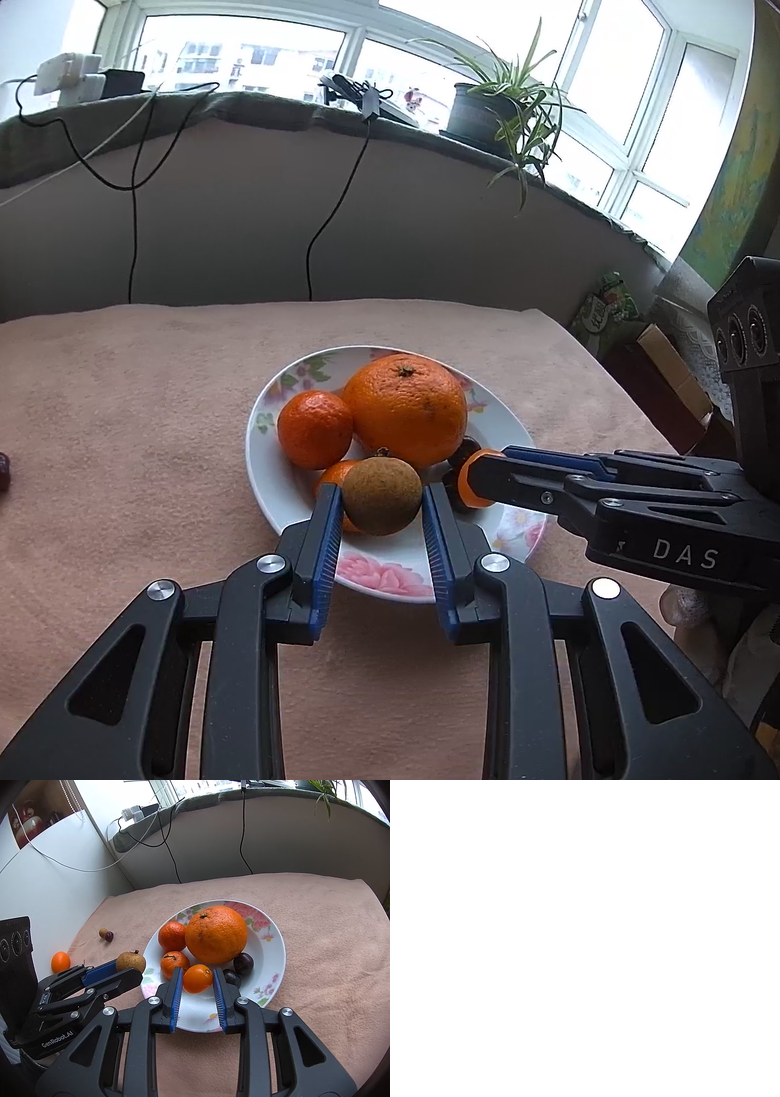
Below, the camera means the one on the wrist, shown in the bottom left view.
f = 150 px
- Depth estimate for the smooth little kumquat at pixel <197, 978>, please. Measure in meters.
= 0.116
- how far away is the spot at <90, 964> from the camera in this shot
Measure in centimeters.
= 28.3
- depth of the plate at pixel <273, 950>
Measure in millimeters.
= 149
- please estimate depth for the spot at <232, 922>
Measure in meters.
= 0.151
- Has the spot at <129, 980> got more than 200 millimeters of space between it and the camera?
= nope
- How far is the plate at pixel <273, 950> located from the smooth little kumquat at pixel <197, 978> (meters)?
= 0.091
